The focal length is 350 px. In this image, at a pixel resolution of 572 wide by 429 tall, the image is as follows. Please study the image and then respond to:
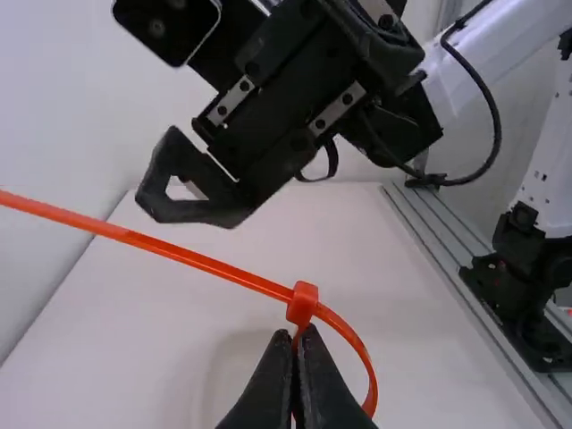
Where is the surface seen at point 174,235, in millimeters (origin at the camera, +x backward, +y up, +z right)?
(-735, -37, -251)

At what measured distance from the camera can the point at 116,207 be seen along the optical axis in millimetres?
853

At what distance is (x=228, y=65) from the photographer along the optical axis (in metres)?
0.199

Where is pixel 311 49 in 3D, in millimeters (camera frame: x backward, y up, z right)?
(-181, 88, 9)

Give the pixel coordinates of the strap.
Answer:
[162, 249]

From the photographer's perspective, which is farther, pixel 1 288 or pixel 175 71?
pixel 175 71

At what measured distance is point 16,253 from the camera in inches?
20.32

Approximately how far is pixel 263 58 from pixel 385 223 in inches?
26.30

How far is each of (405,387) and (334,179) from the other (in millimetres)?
642

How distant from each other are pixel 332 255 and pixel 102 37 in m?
0.701

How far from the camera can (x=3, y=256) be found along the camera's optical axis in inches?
19.28

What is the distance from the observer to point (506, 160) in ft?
3.198

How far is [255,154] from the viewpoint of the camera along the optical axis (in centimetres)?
20.8

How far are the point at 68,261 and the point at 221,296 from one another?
313 mm

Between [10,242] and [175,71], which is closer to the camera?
[10,242]

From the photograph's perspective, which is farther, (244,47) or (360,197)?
(360,197)

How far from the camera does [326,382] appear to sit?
0.211 feet

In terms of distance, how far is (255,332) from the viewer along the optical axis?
50.8 centimetres
